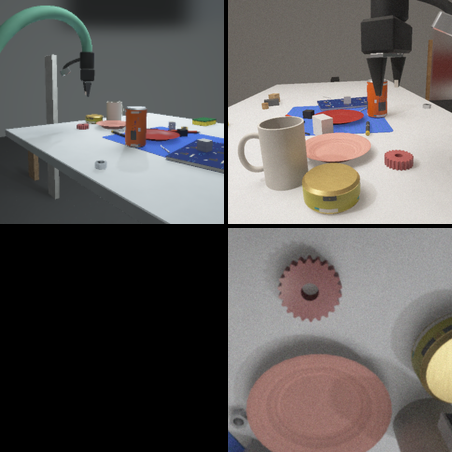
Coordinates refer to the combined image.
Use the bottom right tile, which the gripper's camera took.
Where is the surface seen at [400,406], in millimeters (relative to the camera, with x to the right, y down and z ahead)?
(67, 74, 300)

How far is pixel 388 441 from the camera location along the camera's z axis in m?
0.32

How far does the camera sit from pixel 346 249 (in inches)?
8.56

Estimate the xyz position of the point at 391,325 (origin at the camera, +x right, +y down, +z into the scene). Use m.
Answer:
(0.049, -0.013, 0.253)

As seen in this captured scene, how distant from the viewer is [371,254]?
221mm

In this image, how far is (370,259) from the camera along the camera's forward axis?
0.731 feet

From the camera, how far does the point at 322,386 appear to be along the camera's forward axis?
275mm

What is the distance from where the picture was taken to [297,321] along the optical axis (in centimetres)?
24.3

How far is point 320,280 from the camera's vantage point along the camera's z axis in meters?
0.21

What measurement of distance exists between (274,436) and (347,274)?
19.6 cm

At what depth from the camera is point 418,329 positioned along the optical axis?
257mm
